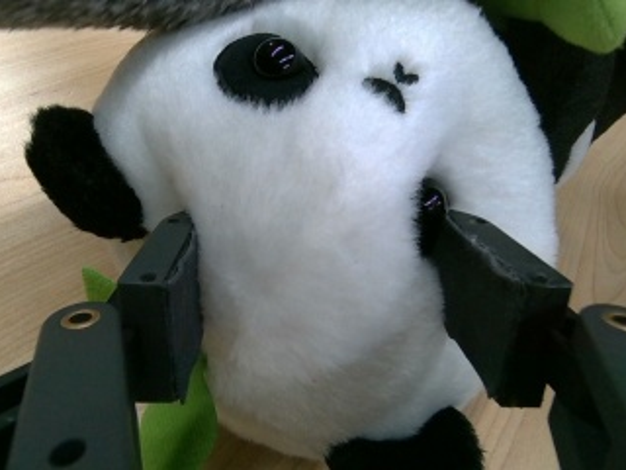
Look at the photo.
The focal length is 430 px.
Query: What's the range from the camera to the spot at pixel column 106, row 36? Use a full sentence.
Result: In this image, the depth of the spot at pixel column 106, row 36 is roughly 0.249 metres.
Query: Is the spot at pixel column 18, row 249 or is the spot at pixel column 290, row 169 the farther one from the camera? Use a full sentence.
Result: For the spot at pixel column 18, row 249 versus the spot at pixel column 290, row 169, the deeper object is the spot at pixel column 18, row 249.
Query: Measure the spot at pixel column 106, row 36 to the spot at pixel column 527, row 208, straight line. Reply in plain English.
Result: Straight-line distance, the spot at pixel column 106, row 36 to the spot at pixel column 527, row 208: 0.258 metres.
